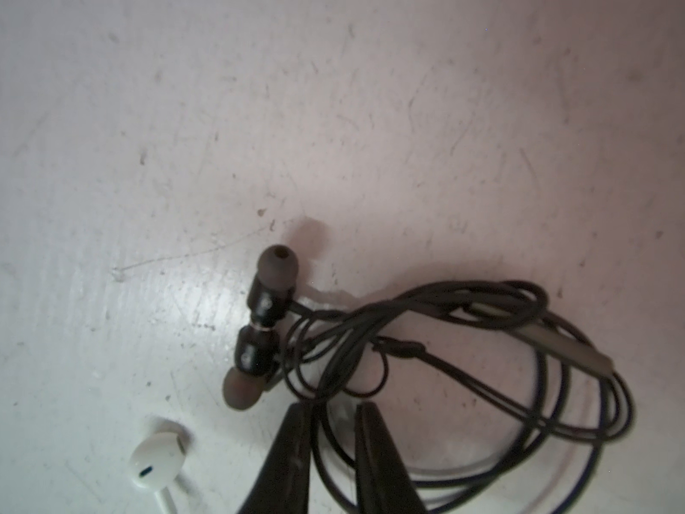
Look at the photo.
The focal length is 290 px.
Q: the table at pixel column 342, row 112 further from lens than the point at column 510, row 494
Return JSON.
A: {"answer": false}
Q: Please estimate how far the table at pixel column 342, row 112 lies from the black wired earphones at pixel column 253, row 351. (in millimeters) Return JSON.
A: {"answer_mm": 68}
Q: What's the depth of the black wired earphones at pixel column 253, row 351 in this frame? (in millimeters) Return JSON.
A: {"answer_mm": 83}
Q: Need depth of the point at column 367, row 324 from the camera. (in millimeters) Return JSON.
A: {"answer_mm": 83}
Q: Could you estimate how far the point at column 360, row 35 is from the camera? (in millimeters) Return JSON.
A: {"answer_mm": 76}
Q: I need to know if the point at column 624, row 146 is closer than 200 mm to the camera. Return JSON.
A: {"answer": true}
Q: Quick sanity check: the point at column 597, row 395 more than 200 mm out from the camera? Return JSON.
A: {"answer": false}
